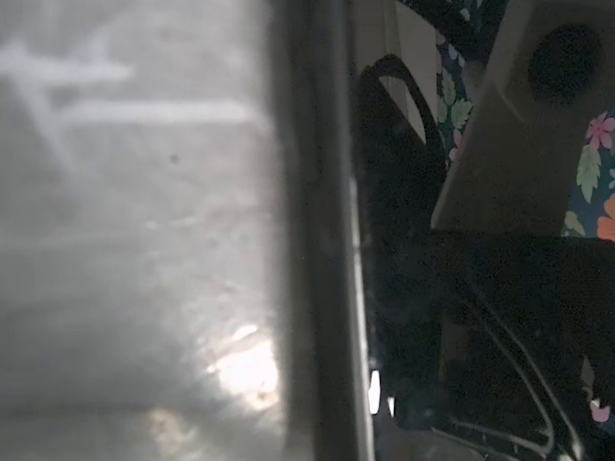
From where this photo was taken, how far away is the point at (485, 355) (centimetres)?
8.3 centimetres

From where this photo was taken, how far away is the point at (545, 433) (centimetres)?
8.5 centimetres

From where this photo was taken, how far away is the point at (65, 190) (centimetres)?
5.7 centimetres

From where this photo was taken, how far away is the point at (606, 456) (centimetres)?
8.6 centimetres

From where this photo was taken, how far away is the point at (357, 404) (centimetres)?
7.5 centimetres

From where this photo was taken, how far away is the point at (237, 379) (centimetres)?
7.0 centimetres

